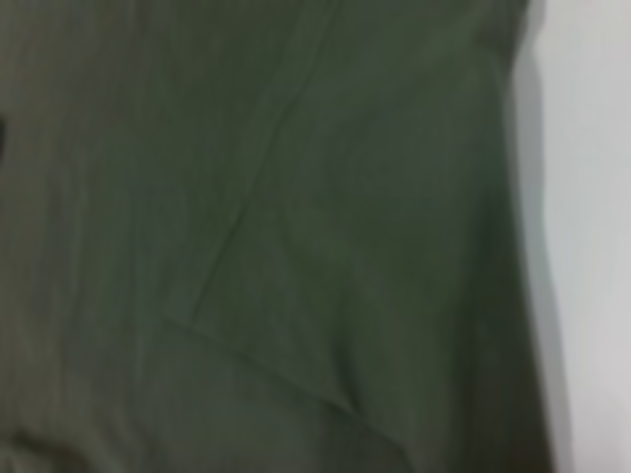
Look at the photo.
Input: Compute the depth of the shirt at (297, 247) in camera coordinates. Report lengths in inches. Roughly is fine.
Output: 10 in.
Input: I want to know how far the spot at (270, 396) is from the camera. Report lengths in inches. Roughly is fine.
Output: 10 in.
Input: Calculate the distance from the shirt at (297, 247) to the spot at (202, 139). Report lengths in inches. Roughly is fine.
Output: 4 in.
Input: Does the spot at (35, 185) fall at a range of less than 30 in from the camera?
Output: Yes.
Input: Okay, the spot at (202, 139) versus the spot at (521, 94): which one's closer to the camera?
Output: The spot at (521, 94).
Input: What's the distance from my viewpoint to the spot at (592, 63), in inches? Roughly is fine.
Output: 8 in.
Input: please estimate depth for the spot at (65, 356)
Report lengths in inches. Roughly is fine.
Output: 13 in.
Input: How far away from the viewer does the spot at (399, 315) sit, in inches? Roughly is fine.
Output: 9 in.
